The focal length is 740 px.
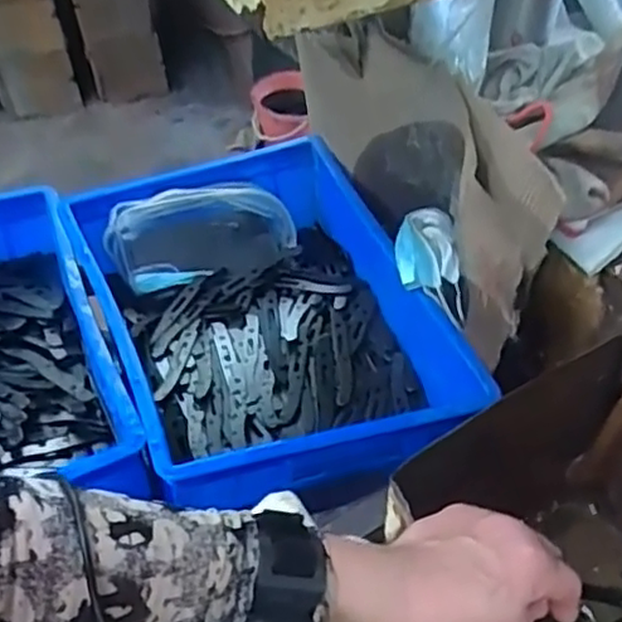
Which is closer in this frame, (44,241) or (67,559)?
(67,559)

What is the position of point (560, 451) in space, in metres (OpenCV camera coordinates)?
(0.221, 0.124, 0.638)

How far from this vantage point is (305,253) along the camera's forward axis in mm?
872

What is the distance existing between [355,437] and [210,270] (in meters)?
0.319

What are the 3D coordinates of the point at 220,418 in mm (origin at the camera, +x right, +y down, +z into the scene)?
(-85, 104, 713)

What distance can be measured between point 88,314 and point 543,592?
47.3cm

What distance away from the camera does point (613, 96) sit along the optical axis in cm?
62.8

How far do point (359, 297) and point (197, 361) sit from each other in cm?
19.2

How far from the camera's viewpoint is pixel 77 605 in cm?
31.6

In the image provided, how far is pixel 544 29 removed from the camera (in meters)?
0.706

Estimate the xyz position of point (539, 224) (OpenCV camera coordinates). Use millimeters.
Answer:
(169, -63, 547)

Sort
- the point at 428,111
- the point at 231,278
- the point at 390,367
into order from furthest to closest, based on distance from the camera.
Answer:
the point at 231,278 > the point at 390,367 > the point at 428,111

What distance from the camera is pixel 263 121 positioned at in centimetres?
214.7

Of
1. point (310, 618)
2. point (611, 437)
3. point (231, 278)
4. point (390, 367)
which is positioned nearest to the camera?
point (310, 618)

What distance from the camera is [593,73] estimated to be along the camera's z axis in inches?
25.16

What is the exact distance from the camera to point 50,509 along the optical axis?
0.320 m

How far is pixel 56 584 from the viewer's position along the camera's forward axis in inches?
12.30

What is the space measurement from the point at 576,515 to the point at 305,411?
276mm

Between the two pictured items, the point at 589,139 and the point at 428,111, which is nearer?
the point at 589,139

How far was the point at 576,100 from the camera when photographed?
24.50 inches

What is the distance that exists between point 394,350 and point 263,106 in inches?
58.28

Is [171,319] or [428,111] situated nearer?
[428,111]

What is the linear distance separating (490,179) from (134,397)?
0.341 metres
